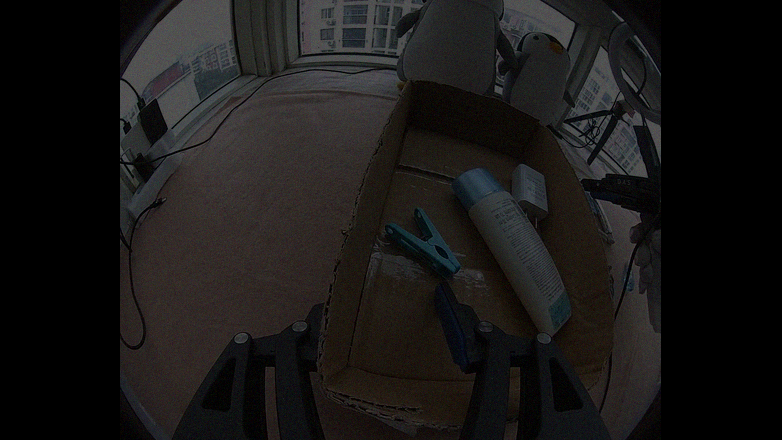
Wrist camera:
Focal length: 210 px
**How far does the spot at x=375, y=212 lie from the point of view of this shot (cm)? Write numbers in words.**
thirteen centimetres

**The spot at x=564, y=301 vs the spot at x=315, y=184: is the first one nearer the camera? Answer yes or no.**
yes

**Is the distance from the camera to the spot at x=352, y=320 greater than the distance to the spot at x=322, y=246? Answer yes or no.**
no

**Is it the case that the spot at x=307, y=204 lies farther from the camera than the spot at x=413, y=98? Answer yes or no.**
no

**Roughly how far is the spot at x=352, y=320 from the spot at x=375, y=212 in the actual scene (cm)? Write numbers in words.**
six centimetres

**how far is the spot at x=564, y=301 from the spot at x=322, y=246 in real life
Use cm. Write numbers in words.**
eighteen centimetres

